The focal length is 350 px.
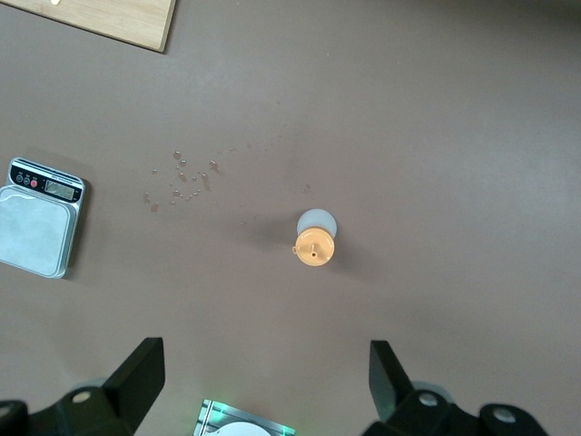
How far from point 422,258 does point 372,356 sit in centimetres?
52.9

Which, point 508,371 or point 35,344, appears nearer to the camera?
point 508,371

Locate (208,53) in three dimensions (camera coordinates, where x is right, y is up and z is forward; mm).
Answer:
(-147, 289, 607)

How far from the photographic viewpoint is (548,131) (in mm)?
582

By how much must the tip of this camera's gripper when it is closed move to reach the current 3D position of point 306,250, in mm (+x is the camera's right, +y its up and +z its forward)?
(29, 18, 311)

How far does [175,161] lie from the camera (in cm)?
63.9

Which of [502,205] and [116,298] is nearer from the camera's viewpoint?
[502,205]

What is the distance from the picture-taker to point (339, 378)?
2.216ft

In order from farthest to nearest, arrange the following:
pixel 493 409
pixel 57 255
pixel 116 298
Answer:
pixel 116 298, pixel 57 255, pixel 493 409

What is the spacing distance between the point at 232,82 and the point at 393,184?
1.093ft

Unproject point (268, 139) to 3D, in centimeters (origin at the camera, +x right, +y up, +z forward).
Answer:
(-4.3, 14.2, 62.1)

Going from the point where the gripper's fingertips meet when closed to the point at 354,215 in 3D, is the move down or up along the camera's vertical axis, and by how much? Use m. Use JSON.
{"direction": "up", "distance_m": 0.067}

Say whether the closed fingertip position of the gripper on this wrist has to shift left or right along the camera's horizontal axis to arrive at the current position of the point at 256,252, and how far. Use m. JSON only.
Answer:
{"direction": "left", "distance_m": 0.056}

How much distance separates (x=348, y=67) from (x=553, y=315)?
1.875 ft

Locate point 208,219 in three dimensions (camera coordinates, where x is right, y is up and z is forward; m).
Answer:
(-0.156, 0.000, 0.650)

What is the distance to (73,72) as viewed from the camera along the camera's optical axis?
630mm

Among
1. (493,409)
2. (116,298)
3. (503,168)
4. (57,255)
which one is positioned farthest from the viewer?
(116,298)

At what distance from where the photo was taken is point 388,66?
58.8cm

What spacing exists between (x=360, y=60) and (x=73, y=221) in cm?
58.9

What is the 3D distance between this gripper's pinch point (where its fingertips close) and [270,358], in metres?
0.558

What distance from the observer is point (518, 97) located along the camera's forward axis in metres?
0.579

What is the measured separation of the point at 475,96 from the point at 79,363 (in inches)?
35.70

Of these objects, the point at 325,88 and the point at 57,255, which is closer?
the point at 325,88

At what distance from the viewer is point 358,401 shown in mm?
679

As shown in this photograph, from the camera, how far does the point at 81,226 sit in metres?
0.672

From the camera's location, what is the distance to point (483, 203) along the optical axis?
0.608m

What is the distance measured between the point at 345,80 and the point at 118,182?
451 millimetres
